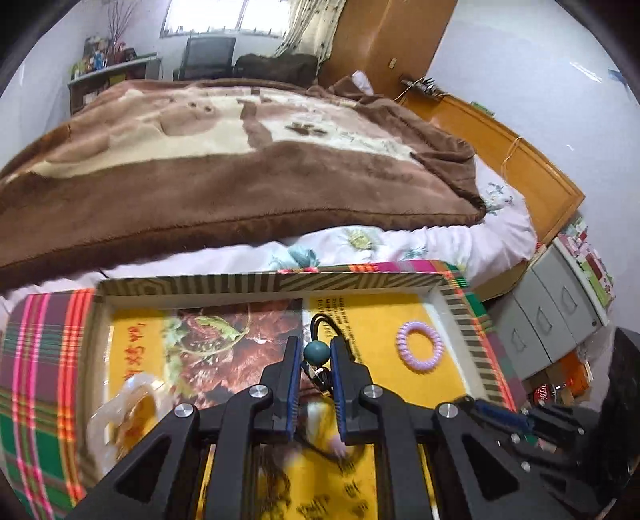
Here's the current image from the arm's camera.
Could you estimate how far the teal bead at column 316, row 353 is from the camera? Answer: About 111 mm.
Report the point-to-point distance between the teal bead at column 316, row 353 and the brown blanket at column 159, row 169. Answer: Straight line: 443 mm.
depth of the brown blanket at column 159, row 169 Answer: Looks like 347 mm.
